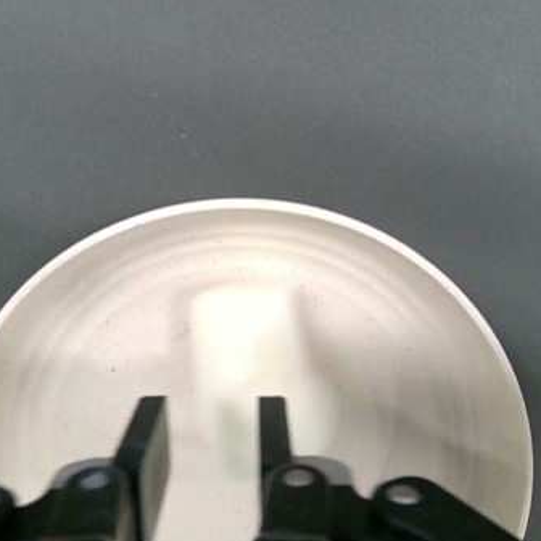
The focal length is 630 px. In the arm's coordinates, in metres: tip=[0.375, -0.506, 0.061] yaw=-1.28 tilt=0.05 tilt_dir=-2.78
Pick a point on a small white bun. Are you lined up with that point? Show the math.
Small white bun: at (245, 329)
Where the gripper would land: (223, 374)
Offset right in the picture ≈ 0.008 m
Offset up in the picture ≈ 0.017 m
Picture right, in the arm's axes = (cos(yaw), sin(yaw)) = (cos(-1.28), sin(-1.28)) = (0.287, -0.958)
Picture up, in the arm's axes = (-sin(yaw), cos(yaw)) = (0.958, 0.287)
Move = offset right × picture right + offset up × picture up = 0.008 × (0.287, -0.958) + 0.017 × (0.958, 0.287) = (0.019, -0.003) m
Goal = tip + move = (0.375, -0.506) + (0.019, -0.003) = (0.394, -0.509) m
Length of the move = √(0.019² + (-0.003)²) = 0.019 m
Lined up (within 0.02 m)? 0.019 < 0.02, so yes
